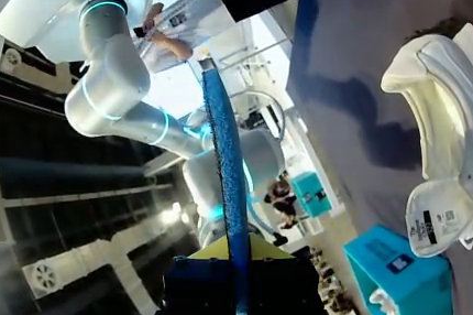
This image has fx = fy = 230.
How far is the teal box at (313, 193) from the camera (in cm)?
155.9
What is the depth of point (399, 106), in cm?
32.0
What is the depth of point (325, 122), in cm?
74.8
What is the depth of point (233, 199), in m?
0.079
